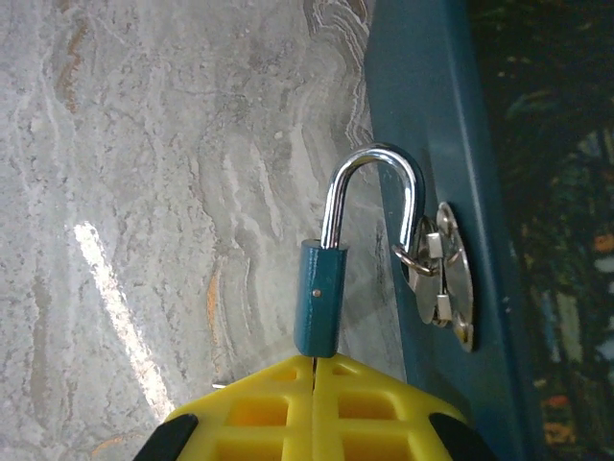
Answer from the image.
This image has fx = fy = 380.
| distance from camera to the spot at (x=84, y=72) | 0.132 m |
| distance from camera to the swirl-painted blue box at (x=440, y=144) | 0.064 m |
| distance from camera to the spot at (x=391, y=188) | 0.107 m |
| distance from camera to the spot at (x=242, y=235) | 0.122 m |
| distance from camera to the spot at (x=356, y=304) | 0.119 m |
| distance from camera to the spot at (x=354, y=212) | 0.123 m |
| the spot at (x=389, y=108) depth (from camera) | 0.099 m |
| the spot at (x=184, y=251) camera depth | 0.122 m |
